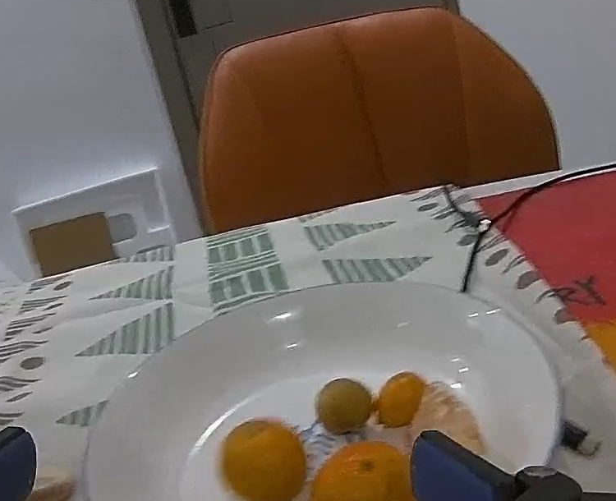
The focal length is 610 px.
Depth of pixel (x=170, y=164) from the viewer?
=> 175cm or so.
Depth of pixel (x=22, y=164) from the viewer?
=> 168cm or so.
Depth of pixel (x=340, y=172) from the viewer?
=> 81cm or so.
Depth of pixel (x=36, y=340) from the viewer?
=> 44cm or so.
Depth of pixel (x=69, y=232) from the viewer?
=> 173cm or so.
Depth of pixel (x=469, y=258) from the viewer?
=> 42cm or so.
